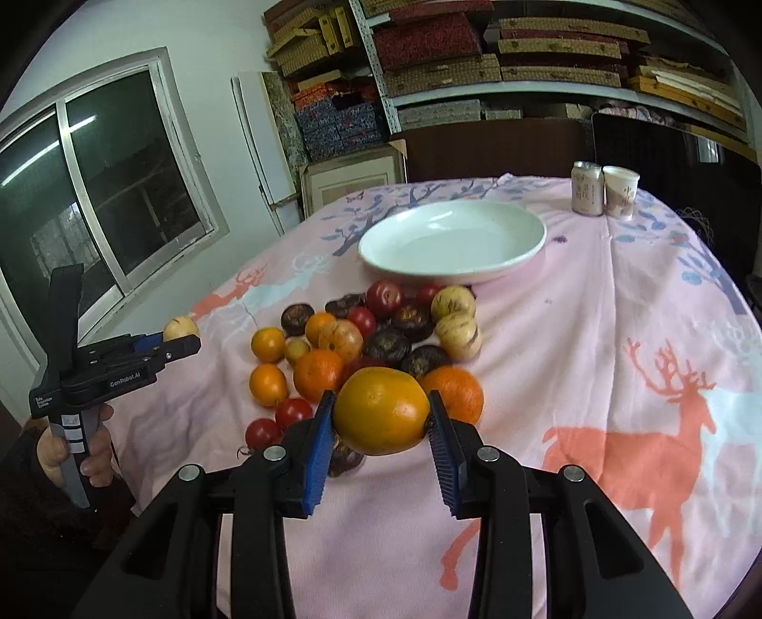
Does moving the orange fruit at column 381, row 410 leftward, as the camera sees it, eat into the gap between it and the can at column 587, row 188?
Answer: No
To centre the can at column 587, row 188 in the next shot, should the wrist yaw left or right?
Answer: Right
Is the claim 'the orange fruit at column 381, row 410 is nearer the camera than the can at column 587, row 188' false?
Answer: No
